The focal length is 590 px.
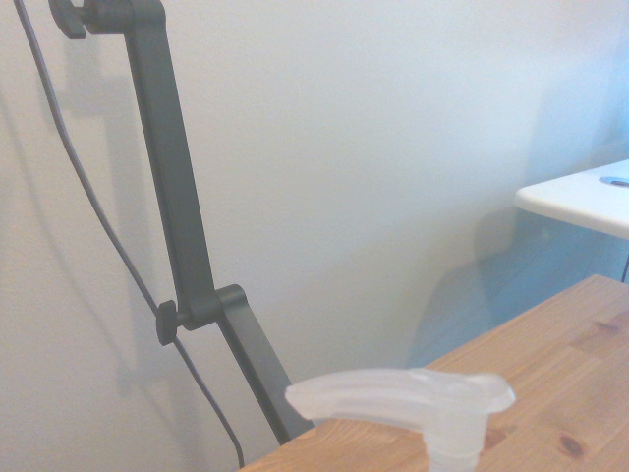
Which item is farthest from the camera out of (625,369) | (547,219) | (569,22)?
(547,219)

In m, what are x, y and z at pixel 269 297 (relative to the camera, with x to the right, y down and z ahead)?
(-0.053, 0.069, 0.753)

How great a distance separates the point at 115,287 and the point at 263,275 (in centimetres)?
19.2

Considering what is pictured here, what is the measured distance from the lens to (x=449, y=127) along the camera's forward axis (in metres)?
0.893

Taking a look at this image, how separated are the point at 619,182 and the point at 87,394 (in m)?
0.868

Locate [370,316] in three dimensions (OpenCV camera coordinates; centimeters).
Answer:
(9.0, 11.3, 91.3)

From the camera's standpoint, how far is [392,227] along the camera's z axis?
34.63 inches

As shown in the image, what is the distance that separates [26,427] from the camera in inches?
22.98

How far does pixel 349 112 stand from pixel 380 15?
119mm

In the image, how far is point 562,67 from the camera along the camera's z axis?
3.473 feet

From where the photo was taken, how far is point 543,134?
1.094 metres

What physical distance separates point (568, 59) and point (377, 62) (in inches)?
19.81

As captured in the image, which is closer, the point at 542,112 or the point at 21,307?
the point at 21,307

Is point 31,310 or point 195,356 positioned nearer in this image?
point 31,310

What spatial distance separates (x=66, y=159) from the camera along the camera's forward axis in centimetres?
53.0

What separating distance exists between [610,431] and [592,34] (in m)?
0.903

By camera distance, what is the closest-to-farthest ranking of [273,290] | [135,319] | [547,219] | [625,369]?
[625,369] → [135,319] → [273,290] → [547,219]

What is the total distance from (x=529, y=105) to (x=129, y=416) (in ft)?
2.638

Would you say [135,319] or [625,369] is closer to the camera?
[625,369]

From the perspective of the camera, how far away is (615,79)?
1.213m

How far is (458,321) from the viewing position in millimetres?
1108

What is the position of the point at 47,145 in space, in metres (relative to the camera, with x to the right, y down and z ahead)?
(-0.227, -0.084, 0.515)

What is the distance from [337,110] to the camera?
0.725 m
